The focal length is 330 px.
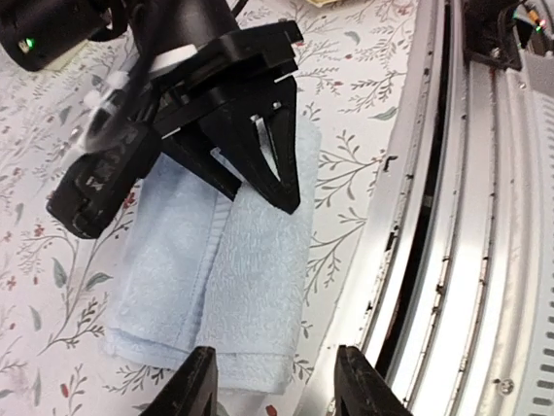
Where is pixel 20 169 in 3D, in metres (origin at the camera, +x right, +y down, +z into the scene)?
(-0.294, -0.041, 0.301)

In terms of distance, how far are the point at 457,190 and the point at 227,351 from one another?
0.635 feet

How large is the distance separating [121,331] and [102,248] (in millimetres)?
80

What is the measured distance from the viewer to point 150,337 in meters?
0.19

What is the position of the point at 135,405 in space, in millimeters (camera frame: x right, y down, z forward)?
(-93, 132, 180)

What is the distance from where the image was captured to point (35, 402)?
0.18 meters

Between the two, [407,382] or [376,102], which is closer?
[407,382]

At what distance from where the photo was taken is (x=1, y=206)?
0.919 feet

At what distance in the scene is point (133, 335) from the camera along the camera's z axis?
0.19 m

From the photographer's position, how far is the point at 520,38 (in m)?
0.29

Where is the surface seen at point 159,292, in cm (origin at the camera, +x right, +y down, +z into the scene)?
(-7.6, 5.5, 20.3)

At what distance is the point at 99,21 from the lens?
14.8cm

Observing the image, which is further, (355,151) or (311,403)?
(355,151)

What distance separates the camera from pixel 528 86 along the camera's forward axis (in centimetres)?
25.6

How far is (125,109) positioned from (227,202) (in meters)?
0.13

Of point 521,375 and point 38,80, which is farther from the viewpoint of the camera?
point 38,80

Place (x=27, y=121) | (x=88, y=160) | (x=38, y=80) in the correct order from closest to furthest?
(x=88, y=160) → (x=27, y=121) → (x=38, y=80)

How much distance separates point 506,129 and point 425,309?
17.8 cm

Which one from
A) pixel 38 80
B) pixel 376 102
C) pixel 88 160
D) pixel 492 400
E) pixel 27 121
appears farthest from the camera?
pixel 38 80

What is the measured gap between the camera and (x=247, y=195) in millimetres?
190

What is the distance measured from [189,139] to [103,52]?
33.0cm

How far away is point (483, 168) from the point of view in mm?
225
